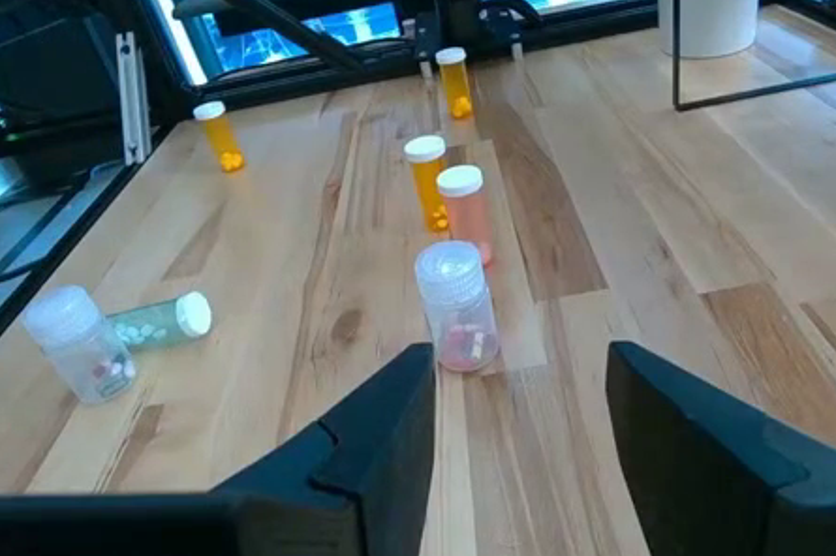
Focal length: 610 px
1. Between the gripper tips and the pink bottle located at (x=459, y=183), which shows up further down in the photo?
the gripper tips
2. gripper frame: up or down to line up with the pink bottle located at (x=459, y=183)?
down
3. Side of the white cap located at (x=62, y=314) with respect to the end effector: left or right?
left
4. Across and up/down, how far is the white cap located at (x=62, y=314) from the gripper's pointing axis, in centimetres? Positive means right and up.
[-22.3, -7.7]
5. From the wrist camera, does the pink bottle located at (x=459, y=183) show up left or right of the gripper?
left
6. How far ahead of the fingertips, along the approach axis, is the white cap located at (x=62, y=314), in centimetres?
18.3
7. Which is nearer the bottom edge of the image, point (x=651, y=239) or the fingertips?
the fingertips
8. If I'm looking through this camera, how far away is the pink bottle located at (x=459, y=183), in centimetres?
34.5
